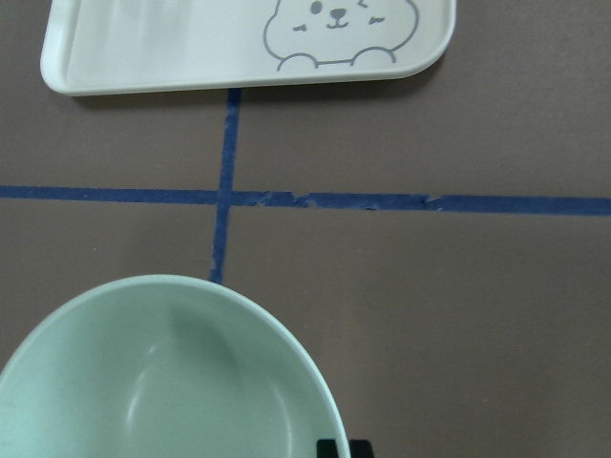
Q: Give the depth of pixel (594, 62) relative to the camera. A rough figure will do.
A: The photo places pixel (594, 62) at a depth of 0.24 m.
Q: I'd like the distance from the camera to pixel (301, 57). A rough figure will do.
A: The distance from the camera to pixel (301, 57) comes out to 0.29 m.
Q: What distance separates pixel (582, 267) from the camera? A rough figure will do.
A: From where the picture was taken, pixel (582, 267) is about 0.23 m away.
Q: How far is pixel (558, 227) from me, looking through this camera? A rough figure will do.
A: Pixel (558, 227) appears at a camera distance of 0.23 m.
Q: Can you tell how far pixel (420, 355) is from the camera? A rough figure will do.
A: The range from the camera to pixel (420, 355) is 0.24 m.
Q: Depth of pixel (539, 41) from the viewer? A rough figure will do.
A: From the lens, pixel (539, 41) is about 0.25 m away.
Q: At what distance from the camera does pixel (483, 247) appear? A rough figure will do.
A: The estimated depth of pixel (483, 247) from the camera is 0.24 m.
